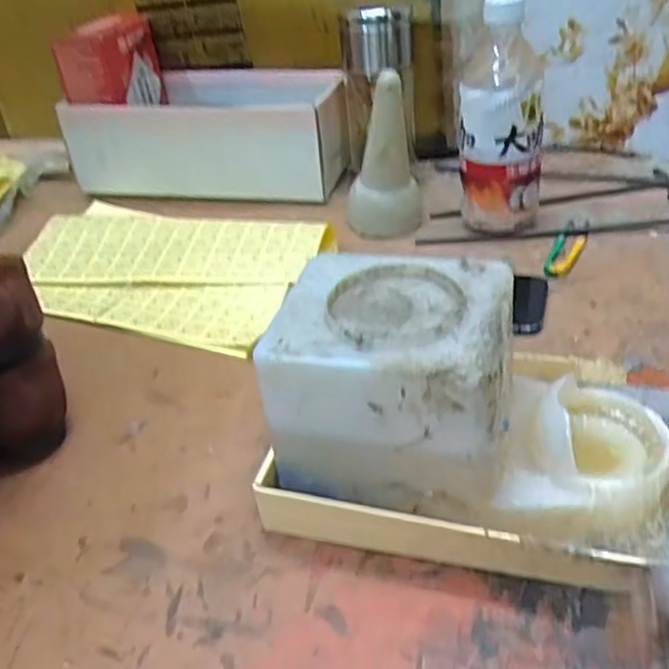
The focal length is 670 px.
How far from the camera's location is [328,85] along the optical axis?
0.704 m

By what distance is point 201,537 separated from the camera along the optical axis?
378 mm

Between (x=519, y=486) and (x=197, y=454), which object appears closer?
(x=519, y=486)

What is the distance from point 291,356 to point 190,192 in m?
0.456

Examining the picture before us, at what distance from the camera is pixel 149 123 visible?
65.6 centimetres

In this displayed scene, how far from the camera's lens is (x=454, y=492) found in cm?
33.0

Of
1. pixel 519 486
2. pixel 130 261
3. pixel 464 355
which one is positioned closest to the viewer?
pixel 464 355

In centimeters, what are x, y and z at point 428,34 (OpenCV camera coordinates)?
(9.1, -28.9, 64.9)

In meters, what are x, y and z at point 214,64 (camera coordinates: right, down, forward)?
(-0.130, -0.294, 0.734)

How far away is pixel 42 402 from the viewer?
43.2 centimetres

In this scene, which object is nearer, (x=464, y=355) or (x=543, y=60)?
(x=464, y=355)

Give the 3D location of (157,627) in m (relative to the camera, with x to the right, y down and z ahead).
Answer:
(-0.088, 0.146, 0.336)

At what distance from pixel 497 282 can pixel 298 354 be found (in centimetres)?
11.0

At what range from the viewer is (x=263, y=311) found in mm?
532

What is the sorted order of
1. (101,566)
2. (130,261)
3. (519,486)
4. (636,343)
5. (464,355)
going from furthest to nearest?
(130,261)
(636,343)
(101,566)
(519,486)
(464,355)

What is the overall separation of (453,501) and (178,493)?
16.6 centimetres

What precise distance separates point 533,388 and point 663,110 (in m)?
0.431

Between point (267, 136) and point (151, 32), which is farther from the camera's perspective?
point (151, 32)

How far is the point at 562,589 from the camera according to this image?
13.01 inches

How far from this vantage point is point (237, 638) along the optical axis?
1.070 ft

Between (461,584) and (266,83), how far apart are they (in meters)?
0.567

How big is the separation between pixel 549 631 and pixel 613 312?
271 millimetres

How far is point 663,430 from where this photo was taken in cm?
35.0
